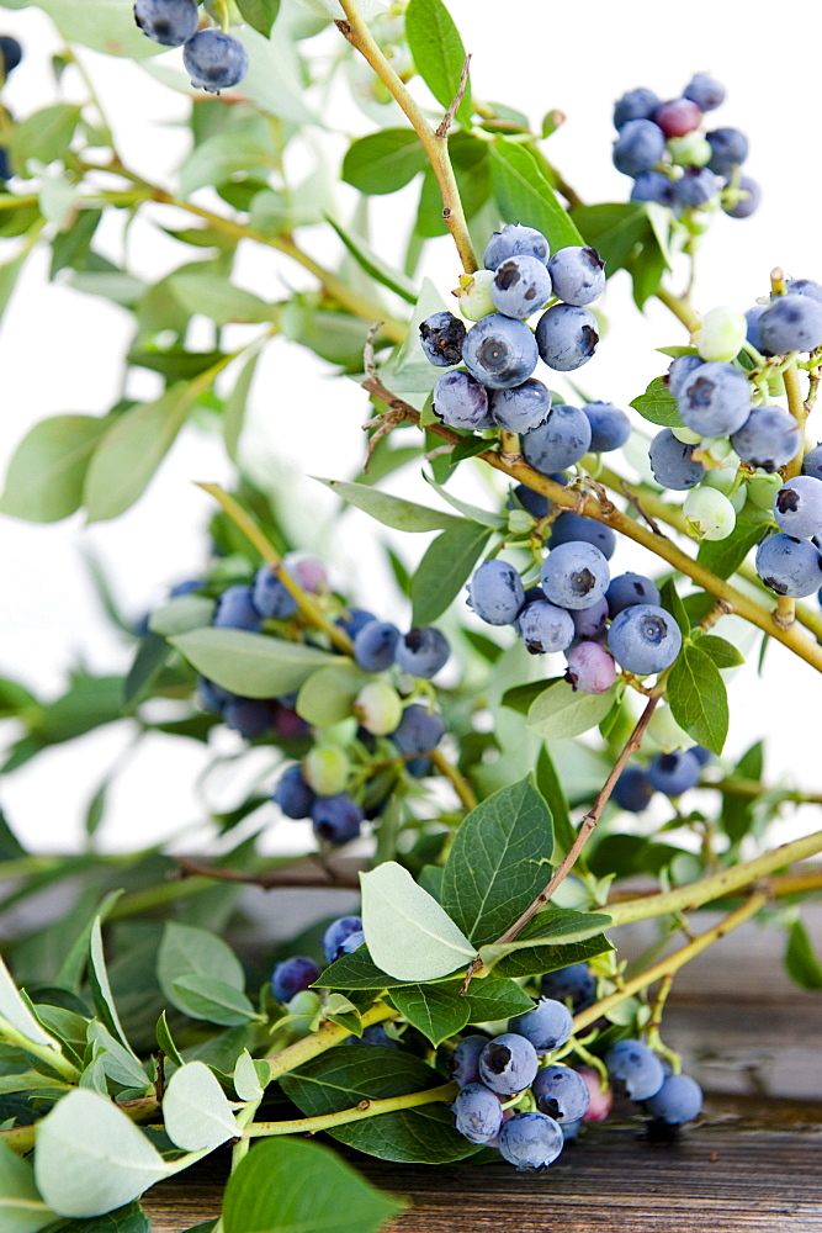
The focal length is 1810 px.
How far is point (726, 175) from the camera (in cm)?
44.9
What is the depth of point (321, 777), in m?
0.471
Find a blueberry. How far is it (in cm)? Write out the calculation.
Pixel: (645, 639)
Opposite edges: (608, 631), (680, 646)
Apparent size = sqrt((680 - 608)^2 + (646 - 631)^2) = 74 px
Real size ≈ 1.5 cm
Distance from the camera = focal length * real size / apparent size = 1810 * 1.5 / 74 = 36.7 cm
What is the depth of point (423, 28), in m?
0.363
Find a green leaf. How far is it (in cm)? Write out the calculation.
Pixel: (377, 1083)
Opposite edges: (301, 1068), (476, 1149)
Apparent size = sqrt((476 - 301)^2 + (1149 - 1068)^2) = 193 px
Real size ≈ 3.9 cm
Distance from the camera = focal length * real size / apparent size = 1810 * 3.9 / 193 = 36.6 cm
